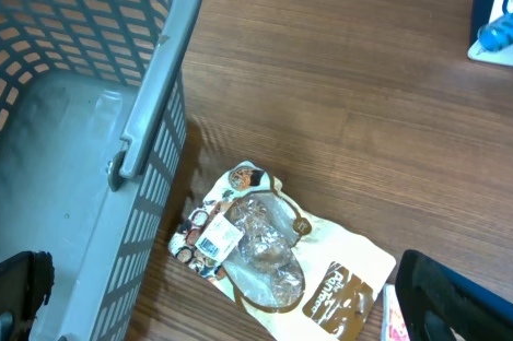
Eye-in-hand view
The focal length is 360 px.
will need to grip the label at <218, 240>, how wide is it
Best guess: 0.038 m.
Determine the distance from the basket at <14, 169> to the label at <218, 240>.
Around 0.280 m, point to point.
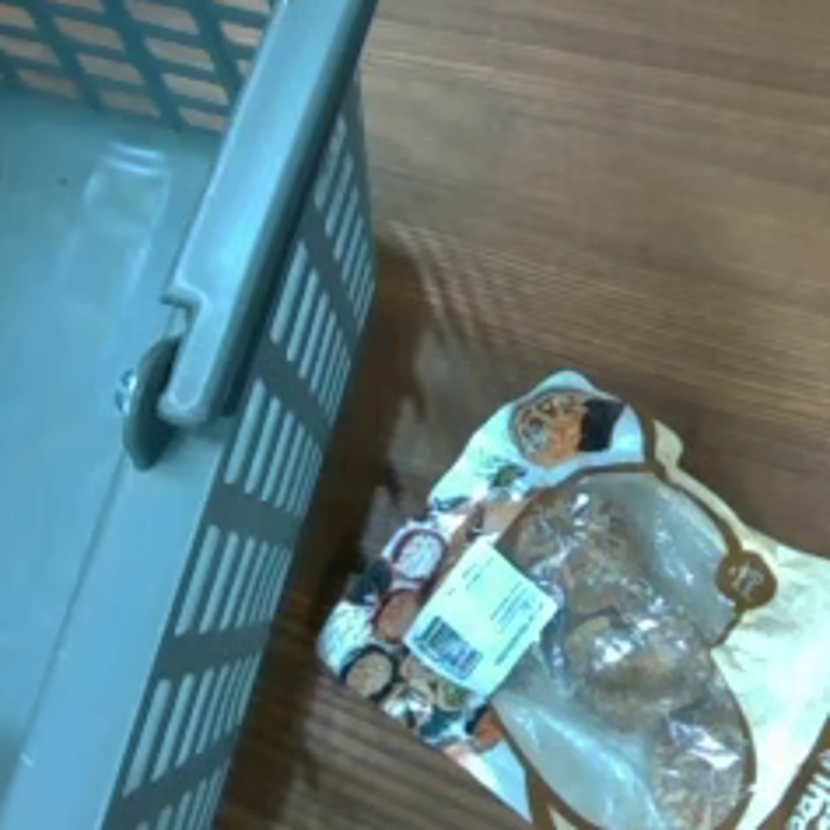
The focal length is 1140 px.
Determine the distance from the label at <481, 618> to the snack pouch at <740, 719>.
Around 0.099 m, point to point.
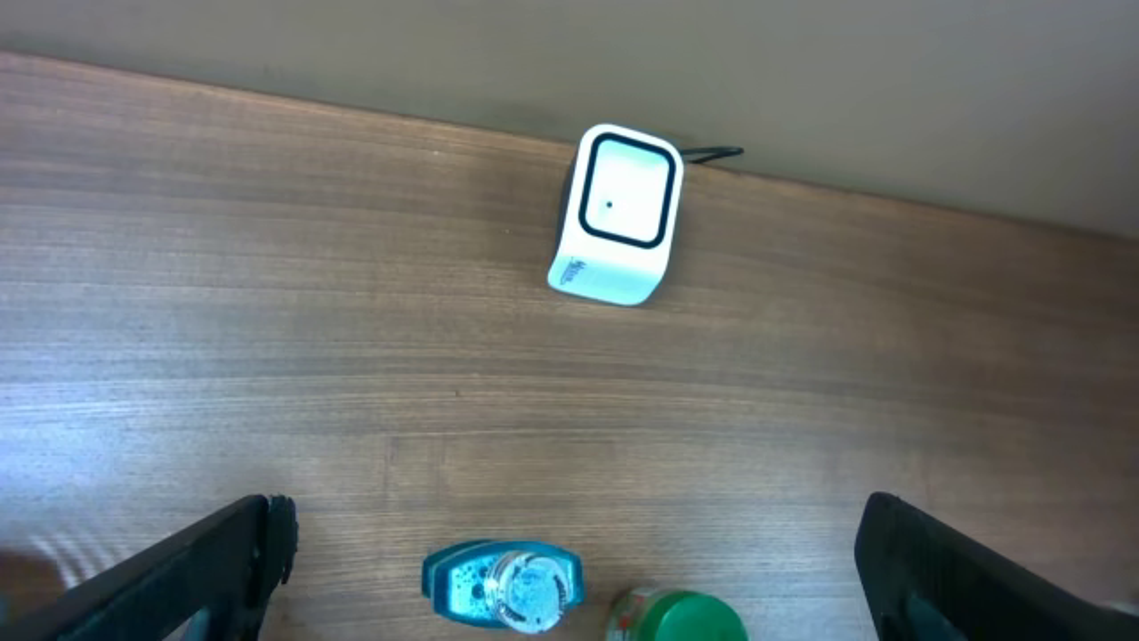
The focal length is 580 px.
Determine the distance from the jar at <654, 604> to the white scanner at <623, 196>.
Around 0.294 m, point to point.
